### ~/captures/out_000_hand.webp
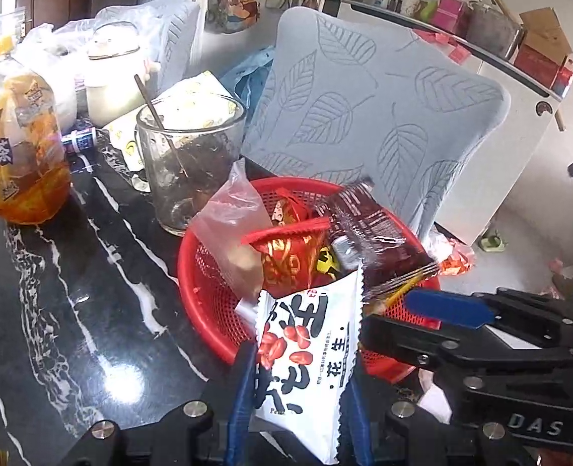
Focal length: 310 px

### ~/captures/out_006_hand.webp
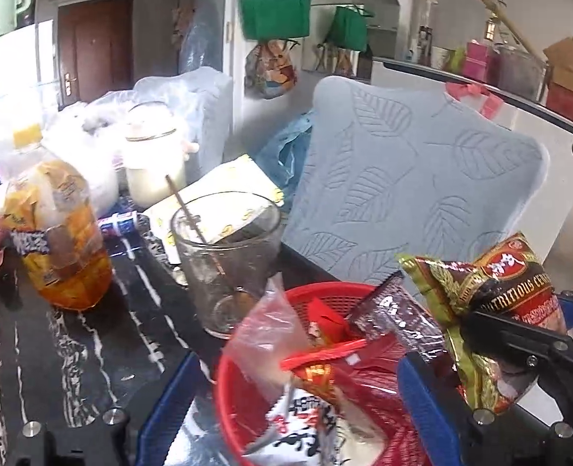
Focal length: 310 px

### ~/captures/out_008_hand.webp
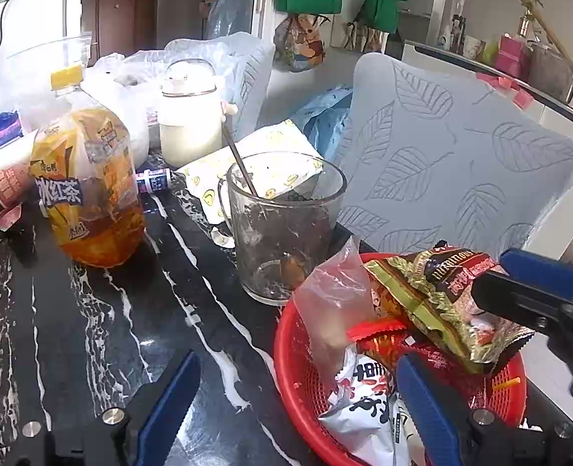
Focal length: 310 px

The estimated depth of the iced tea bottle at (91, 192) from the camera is 220 millimetres.
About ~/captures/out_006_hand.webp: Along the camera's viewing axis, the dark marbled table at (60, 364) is 217 millimetres out.
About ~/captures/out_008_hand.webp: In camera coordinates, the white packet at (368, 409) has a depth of 122 millimetres.
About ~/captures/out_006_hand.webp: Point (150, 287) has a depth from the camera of 315 millimetres.
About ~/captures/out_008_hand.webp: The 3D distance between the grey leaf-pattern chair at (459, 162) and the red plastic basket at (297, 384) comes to 459 millimetres.
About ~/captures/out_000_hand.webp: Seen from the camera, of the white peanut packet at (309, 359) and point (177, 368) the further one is point (177, 368).
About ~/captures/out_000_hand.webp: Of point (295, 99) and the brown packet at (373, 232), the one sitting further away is point (295, 99).
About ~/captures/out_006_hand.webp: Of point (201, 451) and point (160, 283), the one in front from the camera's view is point (201, 451).
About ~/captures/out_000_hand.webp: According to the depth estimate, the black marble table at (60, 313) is 191 millimetres from the camera.
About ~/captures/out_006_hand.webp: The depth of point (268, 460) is 119 millimetres.
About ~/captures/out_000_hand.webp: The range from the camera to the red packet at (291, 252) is 178 millimetres.
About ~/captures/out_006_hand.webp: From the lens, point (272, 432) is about 128 millimetres away.
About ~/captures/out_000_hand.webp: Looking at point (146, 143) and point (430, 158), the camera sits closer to point (146, 143).
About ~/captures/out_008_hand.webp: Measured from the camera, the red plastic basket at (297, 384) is 147 millimetres away.
